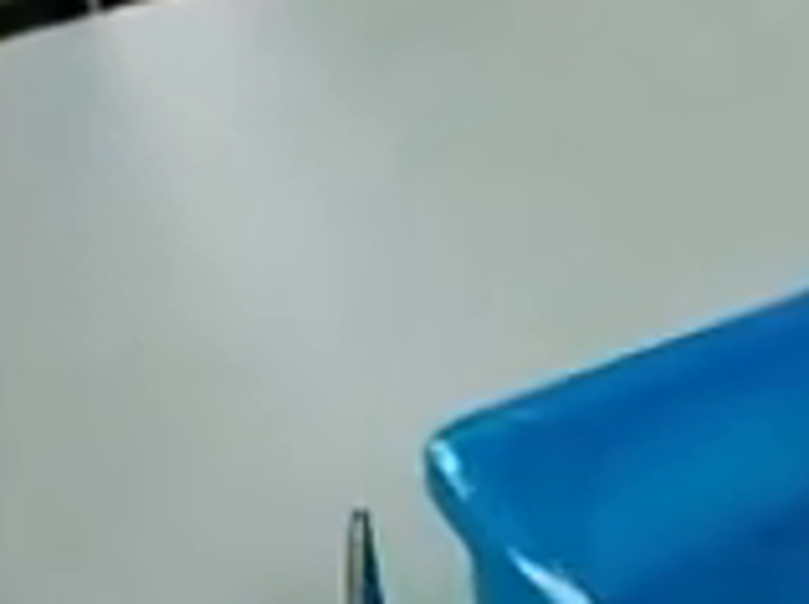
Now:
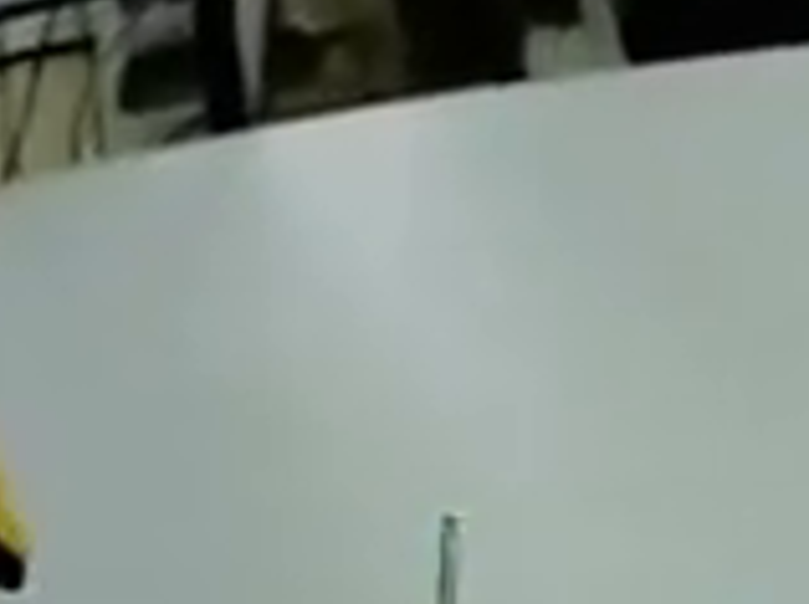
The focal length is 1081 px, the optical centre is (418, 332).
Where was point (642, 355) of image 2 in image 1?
[514, 140]
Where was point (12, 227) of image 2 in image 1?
out of view
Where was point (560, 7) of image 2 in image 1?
out of view
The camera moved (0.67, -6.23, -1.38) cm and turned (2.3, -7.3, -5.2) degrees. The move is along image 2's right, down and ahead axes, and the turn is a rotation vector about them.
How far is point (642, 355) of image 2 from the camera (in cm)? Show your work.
Same point in image 1: (514, 140)
Lens distortion: small
Corrected for the turn = (514, 140) rotated by (-2.3, 7.3, 5.2) degrees = (669, 197)
Parallax in y = 197 - 355 = -158 px
Pixels from centre = 197 - 332 = -135 px
Depth = (focal length * move down - pixels from centre * move ahead) / parallax = (1081 * (-6.23) - (-135) * (-1.38)) / (-158) = (-6734.63 - 186.3) / (-158) = -6920.93 / (-158) = 43.8 cm
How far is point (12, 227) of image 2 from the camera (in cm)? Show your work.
Same point in image 1: out of view, so can't triangulate
Depth ≈ 61.4 cm
